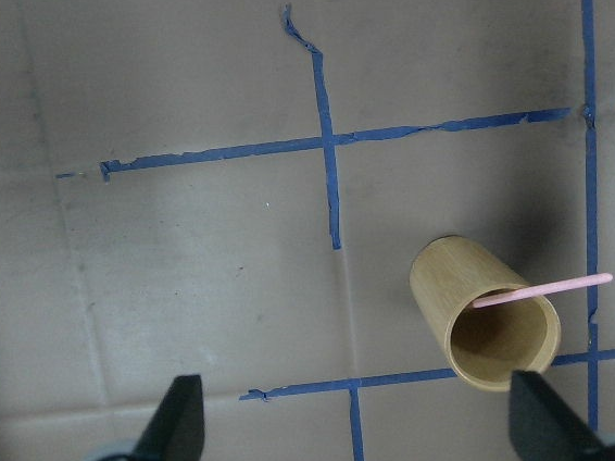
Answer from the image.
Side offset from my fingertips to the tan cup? right 12.9 cm
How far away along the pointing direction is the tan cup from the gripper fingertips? 25.2 cm
